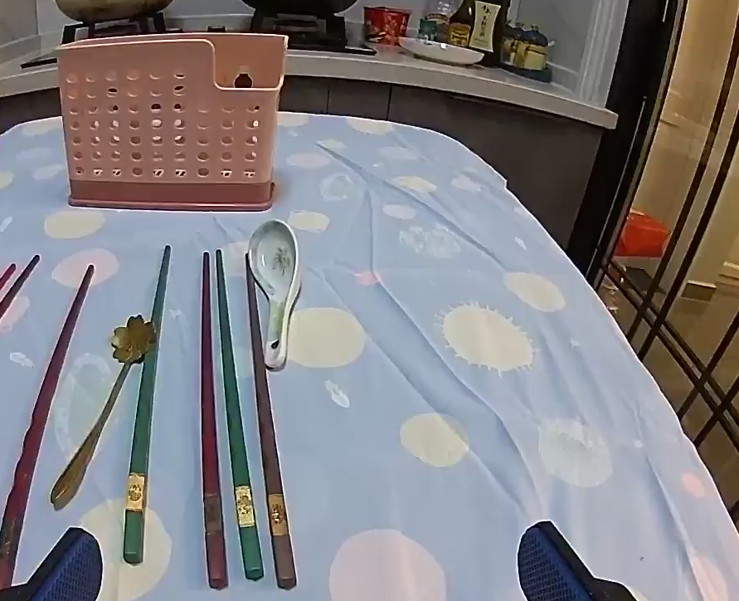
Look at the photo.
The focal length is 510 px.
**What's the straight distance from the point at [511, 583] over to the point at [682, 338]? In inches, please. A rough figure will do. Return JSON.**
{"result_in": 38}

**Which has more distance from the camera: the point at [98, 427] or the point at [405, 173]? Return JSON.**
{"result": "point at [405, 173]"}

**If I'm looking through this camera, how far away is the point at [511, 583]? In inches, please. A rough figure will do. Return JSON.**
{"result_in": 7}

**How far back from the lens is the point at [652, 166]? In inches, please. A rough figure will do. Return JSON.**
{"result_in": 44}

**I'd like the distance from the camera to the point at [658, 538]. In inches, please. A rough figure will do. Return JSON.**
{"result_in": 8}

